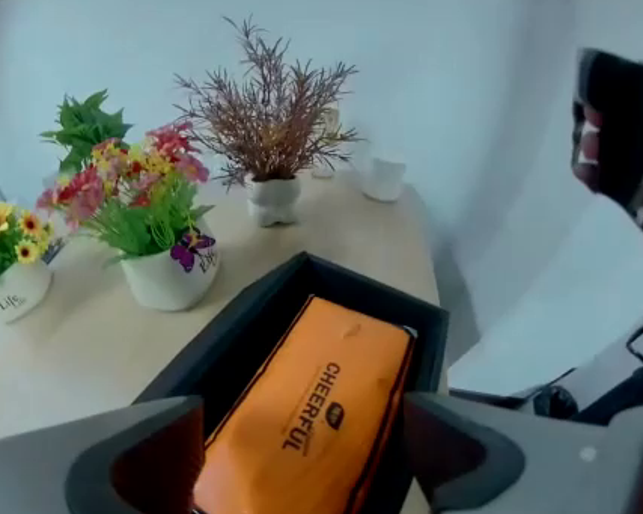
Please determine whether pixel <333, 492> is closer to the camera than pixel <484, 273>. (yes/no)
Yes
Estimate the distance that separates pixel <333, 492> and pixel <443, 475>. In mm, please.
Around 53 mm
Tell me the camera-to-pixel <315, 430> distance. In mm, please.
Around 95 mm
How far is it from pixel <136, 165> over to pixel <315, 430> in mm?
Around 246 mm
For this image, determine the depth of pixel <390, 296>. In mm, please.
Around 162 mm
